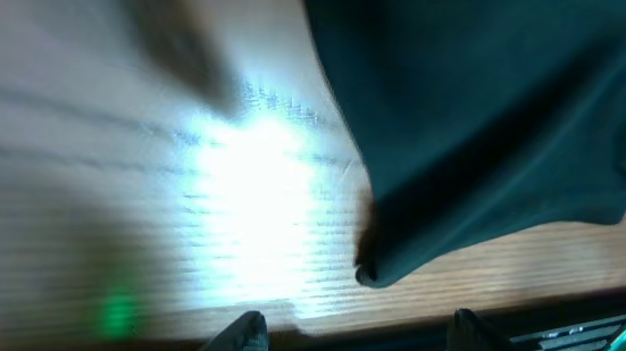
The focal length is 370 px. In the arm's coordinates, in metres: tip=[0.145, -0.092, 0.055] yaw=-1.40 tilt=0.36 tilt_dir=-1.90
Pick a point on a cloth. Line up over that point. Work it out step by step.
Cloth: pixel (520, 97)
Going straight down, the gripper lands at: (302, 186)
Offset right in the picture ≈ 0.095 m
Offset up in the picture ≈ 0.028 m
Picture right, in the arm's axes = (cos(yaw), sin(yaw)) = (cos(-1.40), sin(-1.40)) = (0.170, -0.985)
Picture up, in the arm's axes = (-sin(yaw), cos(yaw)) = (0.985, 0.170)
Move = offset right · picture right + offset up · picture up = 0.095 · (0.170, -0.985) + 0.028 · (0.985, 0.170) = (0.044, -0.089) m
Goal = tip + move = (0.145, -0.092) + (0.044, -0.089) = (0.189, -0.181) m
Length of the move = √(0.044² + (-0.089)²) = 0.099 m
Lined up before the move (within 0.02 m)? 0.099 ≥ 0.02, so no
